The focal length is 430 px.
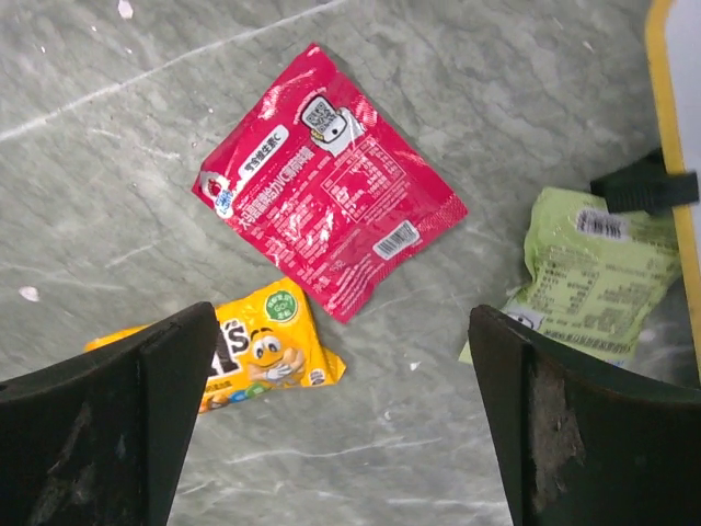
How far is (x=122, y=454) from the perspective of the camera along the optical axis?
0.084m

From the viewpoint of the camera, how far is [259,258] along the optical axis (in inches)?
8.79

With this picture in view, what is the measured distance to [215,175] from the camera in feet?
0.672

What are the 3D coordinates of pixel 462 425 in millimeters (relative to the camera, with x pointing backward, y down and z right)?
(-248, 96, 60)

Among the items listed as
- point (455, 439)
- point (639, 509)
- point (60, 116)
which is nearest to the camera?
point (639, 509)

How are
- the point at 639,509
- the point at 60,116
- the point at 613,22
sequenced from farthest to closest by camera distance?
1. the point at 60,116
2. the point at 613,22
3. the point at 639,509

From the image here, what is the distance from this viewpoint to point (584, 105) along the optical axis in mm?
192

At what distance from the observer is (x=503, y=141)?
199 mm

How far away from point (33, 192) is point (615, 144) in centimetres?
28.7

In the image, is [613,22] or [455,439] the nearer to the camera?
[613,22]

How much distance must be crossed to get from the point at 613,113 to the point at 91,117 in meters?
0.245

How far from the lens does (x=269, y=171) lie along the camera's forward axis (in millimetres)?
202

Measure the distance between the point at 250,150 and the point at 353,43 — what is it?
6.7 cm

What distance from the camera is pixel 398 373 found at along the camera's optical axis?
24.0cm

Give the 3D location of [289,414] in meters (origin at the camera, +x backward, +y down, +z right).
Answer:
(-0.253, 0.091, -0.041)

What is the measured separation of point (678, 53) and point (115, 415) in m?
0.208

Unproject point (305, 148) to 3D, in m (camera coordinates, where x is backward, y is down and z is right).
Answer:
(-0.198, -0.051, -0.025)

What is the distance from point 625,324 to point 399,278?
0.114 metres

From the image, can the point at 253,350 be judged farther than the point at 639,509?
Yes

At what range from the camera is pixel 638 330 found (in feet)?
0.698

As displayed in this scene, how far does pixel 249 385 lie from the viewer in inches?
8.59

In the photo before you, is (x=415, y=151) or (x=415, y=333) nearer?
(x=415, y=151)

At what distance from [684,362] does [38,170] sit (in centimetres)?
35.1
